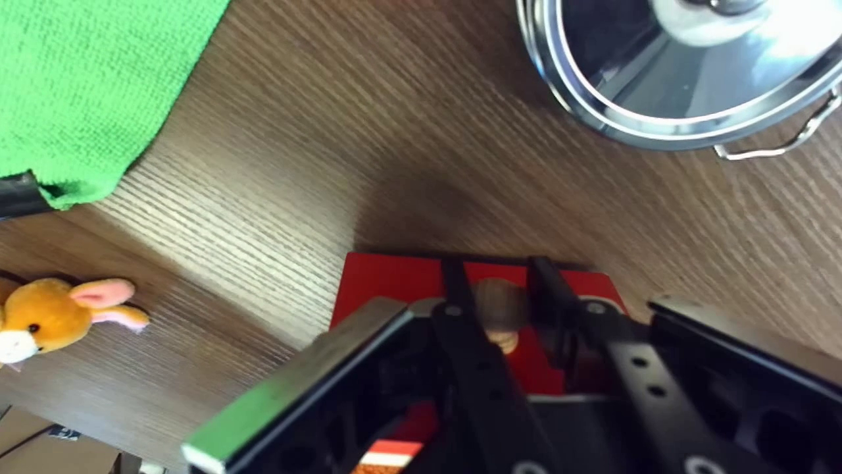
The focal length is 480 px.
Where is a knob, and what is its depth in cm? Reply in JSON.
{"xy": [502, 305], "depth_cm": 15.9}
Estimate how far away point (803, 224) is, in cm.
20.4
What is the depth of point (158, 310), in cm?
24.7
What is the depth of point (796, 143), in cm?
17.9
